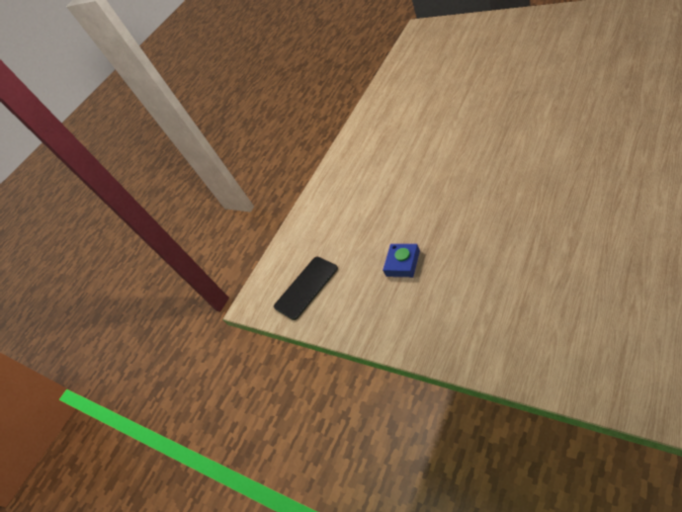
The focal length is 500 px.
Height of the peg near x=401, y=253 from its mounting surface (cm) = 0.6
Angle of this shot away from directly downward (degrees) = 45
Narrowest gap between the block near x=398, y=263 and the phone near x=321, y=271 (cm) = 11.9
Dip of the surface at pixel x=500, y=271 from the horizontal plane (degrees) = 0
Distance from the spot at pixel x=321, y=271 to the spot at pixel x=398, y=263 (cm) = 18.7
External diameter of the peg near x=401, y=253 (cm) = 3.1
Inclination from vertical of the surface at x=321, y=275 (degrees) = 89
